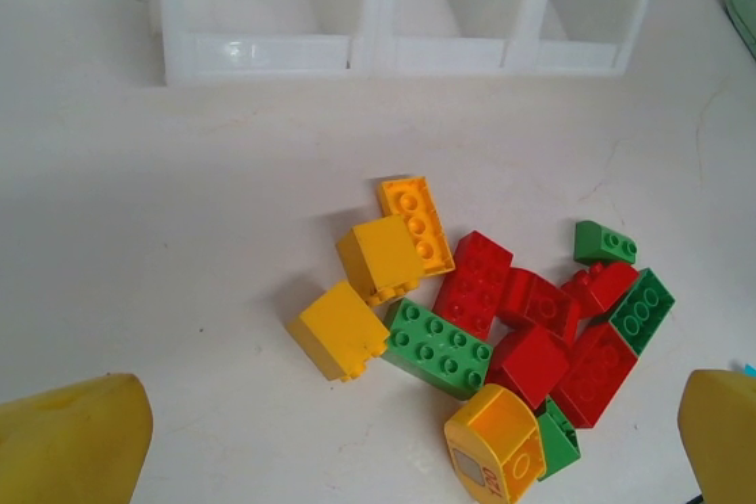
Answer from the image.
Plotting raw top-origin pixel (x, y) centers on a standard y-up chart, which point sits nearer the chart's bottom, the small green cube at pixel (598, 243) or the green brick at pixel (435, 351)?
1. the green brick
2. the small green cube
2.
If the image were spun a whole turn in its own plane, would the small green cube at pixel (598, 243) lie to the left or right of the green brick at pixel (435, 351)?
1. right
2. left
1.
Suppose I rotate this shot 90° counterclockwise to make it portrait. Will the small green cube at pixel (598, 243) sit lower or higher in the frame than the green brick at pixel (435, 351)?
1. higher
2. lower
1.
